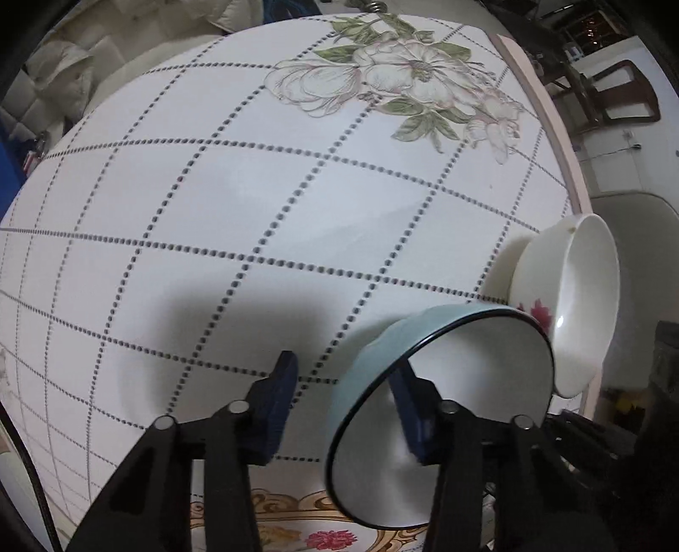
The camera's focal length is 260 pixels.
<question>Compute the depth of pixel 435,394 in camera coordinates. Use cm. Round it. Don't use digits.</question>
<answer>Eight centimetres.</answer>
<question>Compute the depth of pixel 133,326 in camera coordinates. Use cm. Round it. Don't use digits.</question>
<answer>Ten centimetres.</answer>
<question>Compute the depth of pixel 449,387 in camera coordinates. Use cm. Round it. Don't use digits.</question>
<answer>Twelve centimetres.</answer>
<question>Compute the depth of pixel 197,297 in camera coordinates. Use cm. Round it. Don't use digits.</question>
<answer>Eleven centimetres.</answer>
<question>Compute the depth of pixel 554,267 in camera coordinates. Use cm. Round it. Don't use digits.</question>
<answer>Nine centimetres.</answer>
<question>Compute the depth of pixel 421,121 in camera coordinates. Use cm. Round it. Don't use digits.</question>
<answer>Twelve centimetres.</answer>
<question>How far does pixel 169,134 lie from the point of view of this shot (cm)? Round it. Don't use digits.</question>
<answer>Ten centimetres.</answer>
